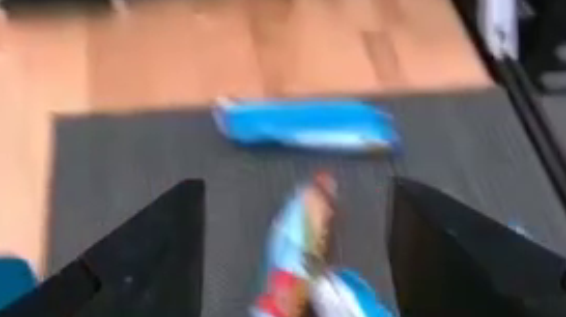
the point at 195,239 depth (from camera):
9.2 cm
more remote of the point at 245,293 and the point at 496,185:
the point at 496,185
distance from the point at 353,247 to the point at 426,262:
37.8 cm
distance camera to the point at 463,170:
51.3 cm
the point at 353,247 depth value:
46.5 cm
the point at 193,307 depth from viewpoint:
9.7 cm
